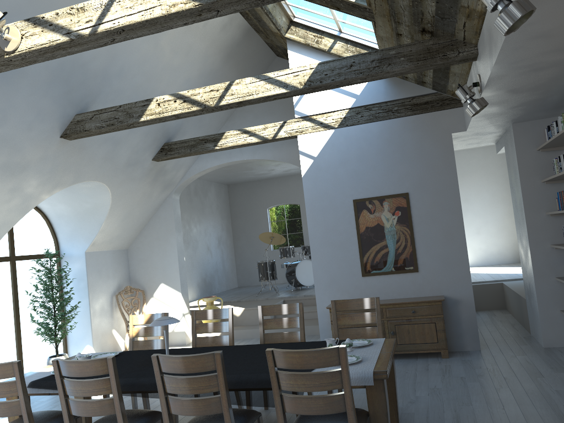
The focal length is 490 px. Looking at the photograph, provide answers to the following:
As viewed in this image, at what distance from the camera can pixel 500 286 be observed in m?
8.74

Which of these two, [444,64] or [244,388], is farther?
[444,64]

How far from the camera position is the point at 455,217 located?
20.5ft

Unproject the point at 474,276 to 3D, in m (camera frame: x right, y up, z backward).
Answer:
(3.89, -1.32, -9.87)

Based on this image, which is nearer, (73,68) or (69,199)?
(73,68)

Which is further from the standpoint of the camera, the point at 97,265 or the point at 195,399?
the point at 97,265

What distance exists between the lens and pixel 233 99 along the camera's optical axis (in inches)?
199

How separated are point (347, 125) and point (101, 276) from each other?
4.82m

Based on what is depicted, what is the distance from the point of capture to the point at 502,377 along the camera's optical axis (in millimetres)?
4993

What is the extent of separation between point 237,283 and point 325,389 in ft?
37.3

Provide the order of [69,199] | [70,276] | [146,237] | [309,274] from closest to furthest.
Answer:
1. [69,199]
2. [70,276]
3. [146,237]
4. [309,274]

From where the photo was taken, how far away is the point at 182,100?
5.22 meters

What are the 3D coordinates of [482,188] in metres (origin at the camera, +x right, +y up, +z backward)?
(4.99, 0.57, -12.17)

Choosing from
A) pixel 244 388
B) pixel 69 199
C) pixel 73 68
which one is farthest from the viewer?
pixel 69 199

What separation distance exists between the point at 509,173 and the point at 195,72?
15.0 ft

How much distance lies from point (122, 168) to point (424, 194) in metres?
4.26

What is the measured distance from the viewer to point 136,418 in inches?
133

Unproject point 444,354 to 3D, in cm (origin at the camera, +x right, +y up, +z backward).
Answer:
(197, -174, -593)

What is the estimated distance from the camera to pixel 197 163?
8.72 meters

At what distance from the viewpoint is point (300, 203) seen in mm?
13489

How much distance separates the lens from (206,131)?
8.28 m

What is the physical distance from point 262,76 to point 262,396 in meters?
3.13

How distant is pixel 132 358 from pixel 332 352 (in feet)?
7.51
